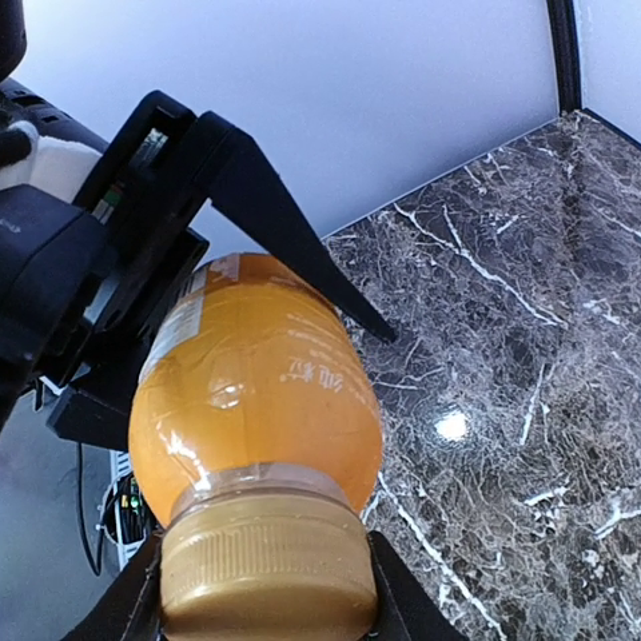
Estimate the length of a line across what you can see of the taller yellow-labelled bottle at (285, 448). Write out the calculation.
True span ≈ 6.0 cm
Opposite edges: (130, 448), (381, 448)
Apparent span = 381 − 130 = 251 px
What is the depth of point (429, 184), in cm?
58.8
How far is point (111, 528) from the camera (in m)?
0.505
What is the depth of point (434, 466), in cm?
38.8
